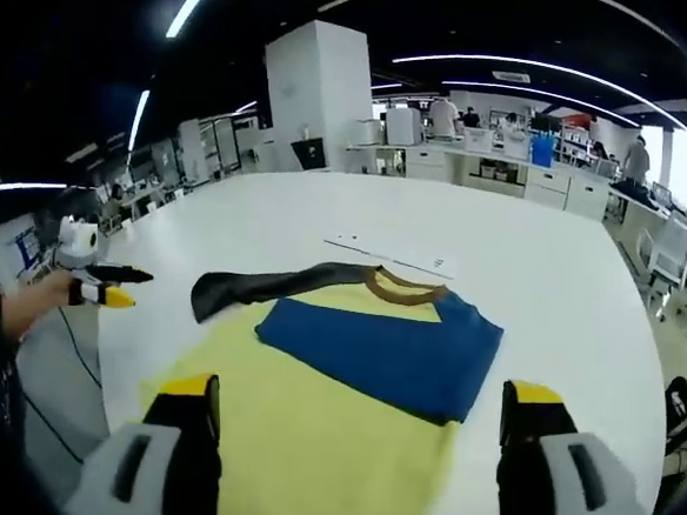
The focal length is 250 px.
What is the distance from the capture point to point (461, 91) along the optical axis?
16.588 ft

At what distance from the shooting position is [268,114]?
116.90 inches

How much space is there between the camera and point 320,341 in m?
0.31

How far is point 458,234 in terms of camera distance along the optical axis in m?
0.53

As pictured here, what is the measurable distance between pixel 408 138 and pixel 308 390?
2.47 metres

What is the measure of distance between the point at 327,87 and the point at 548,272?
295.0 centimetres

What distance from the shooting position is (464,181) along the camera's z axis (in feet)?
8.99

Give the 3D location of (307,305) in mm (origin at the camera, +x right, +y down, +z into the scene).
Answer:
(-55, 73, 373)

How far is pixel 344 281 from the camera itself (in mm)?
417

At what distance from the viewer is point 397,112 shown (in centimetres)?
211.9

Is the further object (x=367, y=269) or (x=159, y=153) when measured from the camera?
(x=159, y=153)

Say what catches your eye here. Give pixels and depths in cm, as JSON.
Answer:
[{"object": "blue sleeve", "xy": [395, 348], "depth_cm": 28.2}, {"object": "collar", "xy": [407, 289], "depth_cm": 37.9}, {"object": "garment", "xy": [307, 436], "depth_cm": 19.7}, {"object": "grey sleeve", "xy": [259, 287], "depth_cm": 41.8}]

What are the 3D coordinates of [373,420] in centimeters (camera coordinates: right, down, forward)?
(2.8, 16.2, 20.7)

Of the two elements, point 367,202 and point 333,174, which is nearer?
point 367,202

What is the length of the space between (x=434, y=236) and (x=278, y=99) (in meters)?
3.23

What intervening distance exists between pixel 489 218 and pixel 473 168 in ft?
13.61

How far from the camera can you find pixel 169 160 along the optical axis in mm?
4704

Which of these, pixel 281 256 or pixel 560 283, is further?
pixel 281 256
